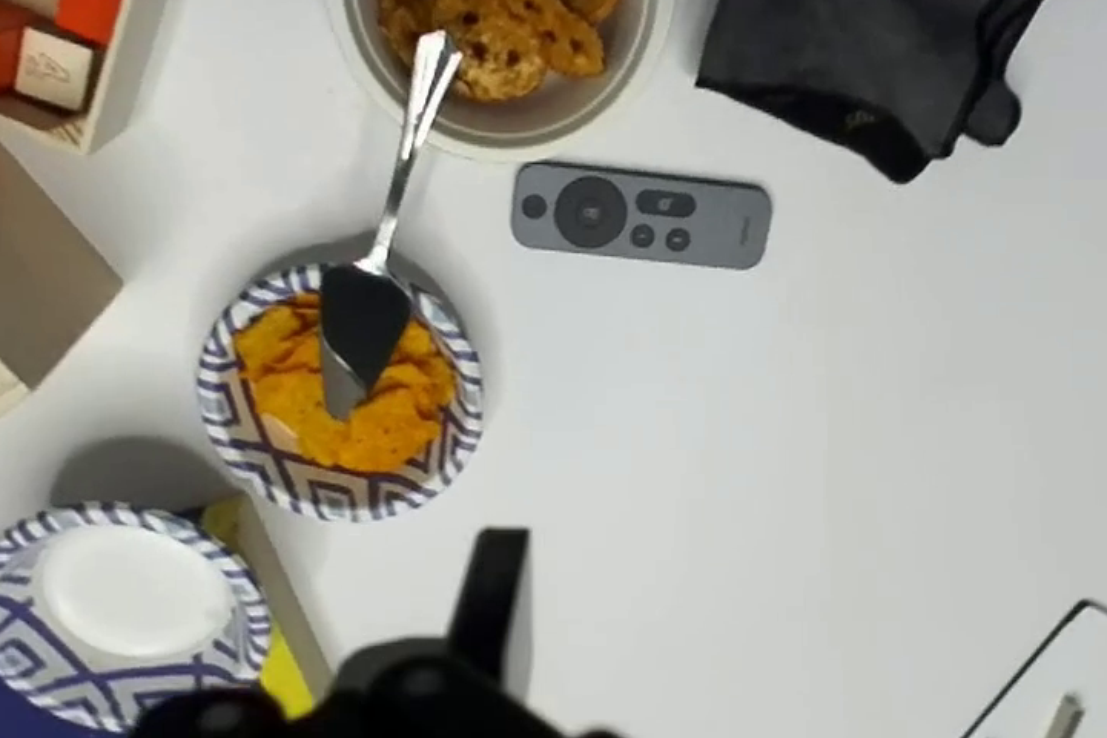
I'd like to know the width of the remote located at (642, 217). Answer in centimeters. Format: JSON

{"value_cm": 4.6}

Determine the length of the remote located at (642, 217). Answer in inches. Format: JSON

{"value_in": 5.5}

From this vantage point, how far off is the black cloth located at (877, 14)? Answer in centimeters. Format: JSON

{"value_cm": 55.5}

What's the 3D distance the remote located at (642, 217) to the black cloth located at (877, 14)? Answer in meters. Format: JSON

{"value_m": 0.153}

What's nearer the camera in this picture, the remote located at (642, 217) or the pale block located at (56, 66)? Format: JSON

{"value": "pale block"}

